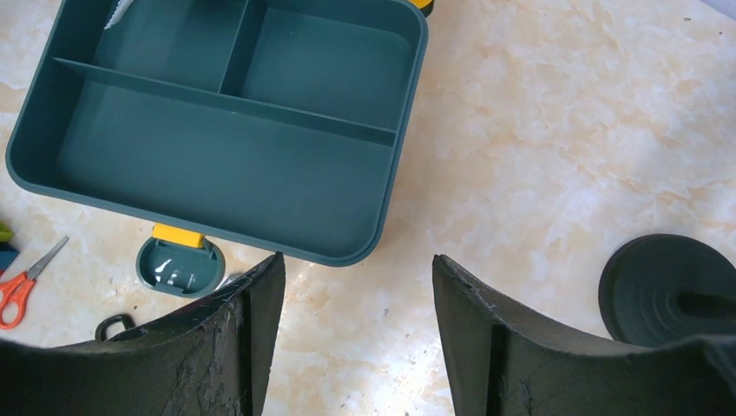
Q: What's the depth of the surface at x=249, y=315 in this frame? No need to be exact.
A: 0.10 m.
Q: Between the teal latch at x=179, y=264 and the surface at x=590, y=21, how far is it? No need to be exact.
A: 0.40 m.
Q: quick q: the surface at x=210, y=261 under 0.51 m from the cam?
A: Yes.
Q: what depth is the surface at x=471, y=199 at
No need to be exact.
A: 0.33 m.
Q: What's the range from the camera to the teal latch at x=179, y=264? No need to be exact.
A: 0.21 m.
